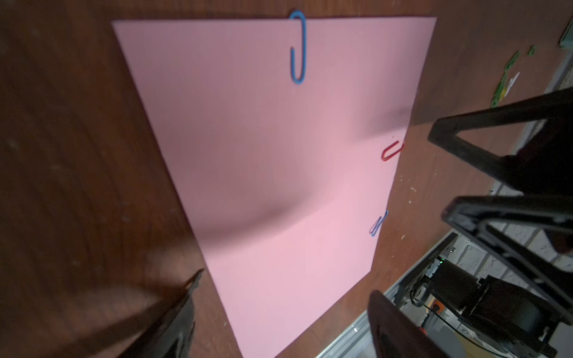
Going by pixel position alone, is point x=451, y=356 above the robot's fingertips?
No.
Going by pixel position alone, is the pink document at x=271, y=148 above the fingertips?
Yes.
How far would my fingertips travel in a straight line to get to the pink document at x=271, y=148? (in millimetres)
That's about 66 mm.
